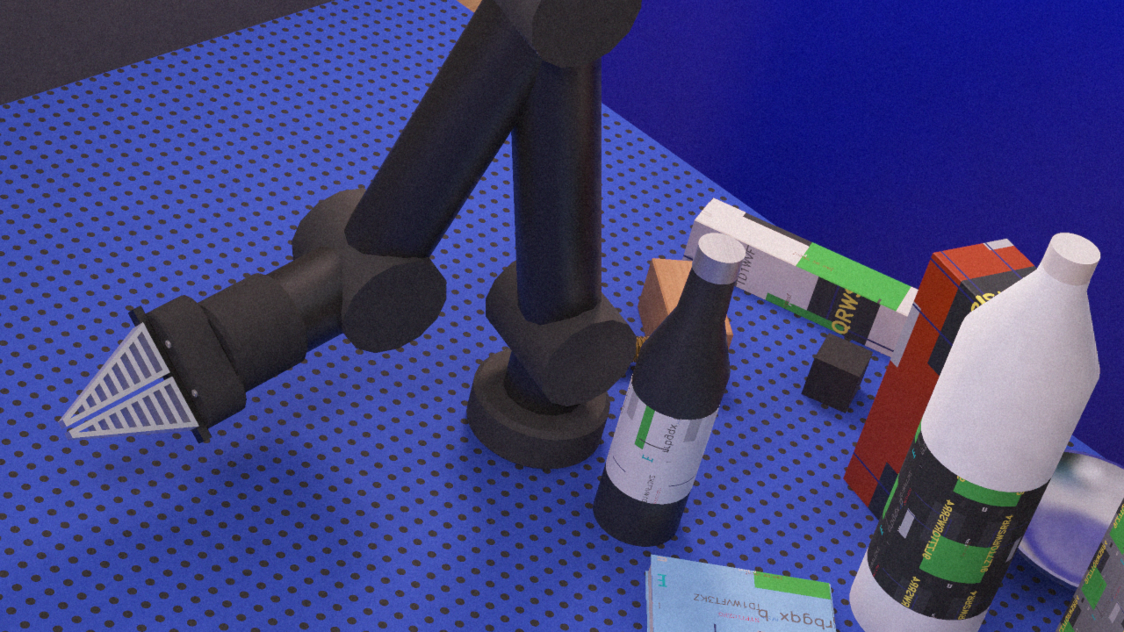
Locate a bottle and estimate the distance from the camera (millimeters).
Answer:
(671,405), 1380 millimeters

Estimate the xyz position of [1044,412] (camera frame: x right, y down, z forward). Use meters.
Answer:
(0.288, 0.058, 1.296)

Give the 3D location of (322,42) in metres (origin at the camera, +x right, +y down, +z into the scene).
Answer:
(-0.205, -0.234, 1.862)

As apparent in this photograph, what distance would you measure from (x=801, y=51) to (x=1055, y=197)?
300 millimetres

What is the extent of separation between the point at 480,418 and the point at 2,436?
0.318 meters

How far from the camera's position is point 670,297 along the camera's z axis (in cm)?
159.8

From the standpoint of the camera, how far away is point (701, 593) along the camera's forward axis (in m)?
1.409

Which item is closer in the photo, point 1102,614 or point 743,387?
point 1102,614

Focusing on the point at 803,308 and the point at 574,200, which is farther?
the point at 803,308

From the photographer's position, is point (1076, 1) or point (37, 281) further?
point (1076, 1)

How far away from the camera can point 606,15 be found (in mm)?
1250

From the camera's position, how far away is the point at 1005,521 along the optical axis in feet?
4.438

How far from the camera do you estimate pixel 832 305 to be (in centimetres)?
168.0

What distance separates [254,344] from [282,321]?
0.024 meters

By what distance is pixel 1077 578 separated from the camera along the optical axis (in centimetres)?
151.9

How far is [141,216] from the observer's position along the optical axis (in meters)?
1.620

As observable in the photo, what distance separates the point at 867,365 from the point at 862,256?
1.782 feet

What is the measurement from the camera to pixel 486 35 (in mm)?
1271
